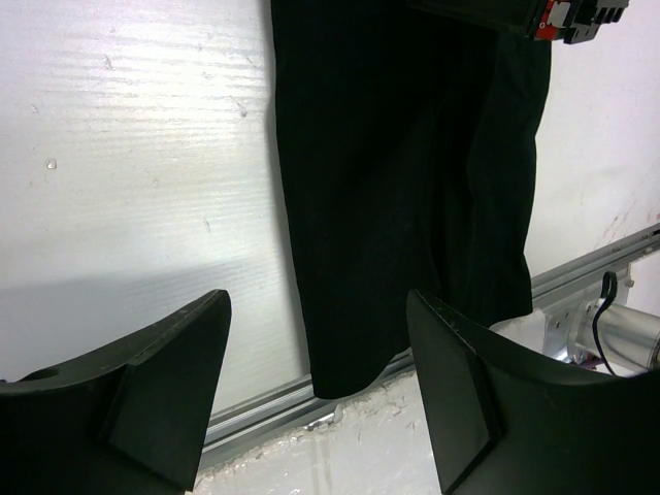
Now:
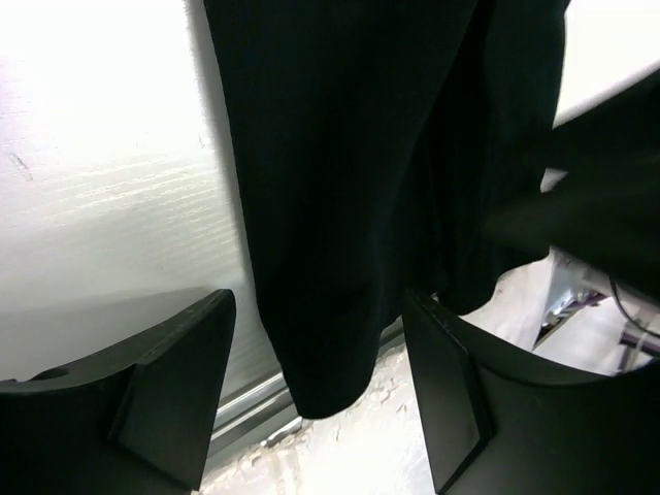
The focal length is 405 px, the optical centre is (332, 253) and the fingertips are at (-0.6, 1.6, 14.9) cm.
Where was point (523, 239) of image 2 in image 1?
[509, 296]
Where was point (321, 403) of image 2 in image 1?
[337, 386]
